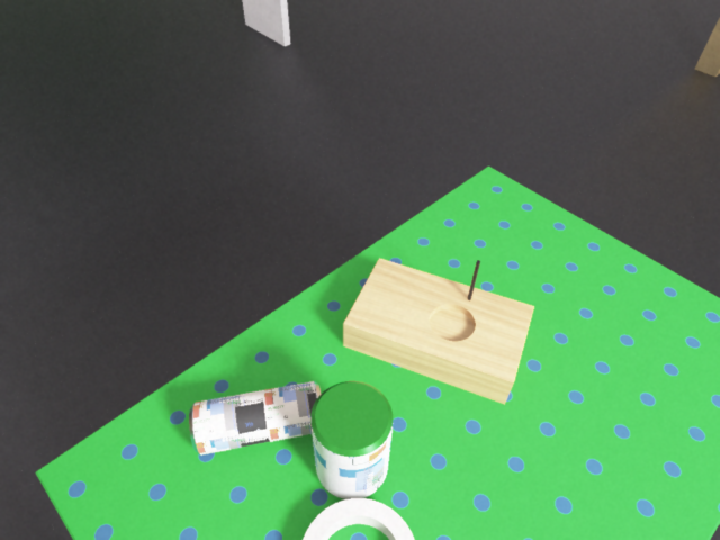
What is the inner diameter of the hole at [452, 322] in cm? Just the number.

5.4

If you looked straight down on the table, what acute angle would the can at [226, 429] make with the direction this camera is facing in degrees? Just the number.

77

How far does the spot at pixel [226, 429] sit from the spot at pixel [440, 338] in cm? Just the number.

25.0

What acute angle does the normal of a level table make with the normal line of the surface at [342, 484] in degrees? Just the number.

90

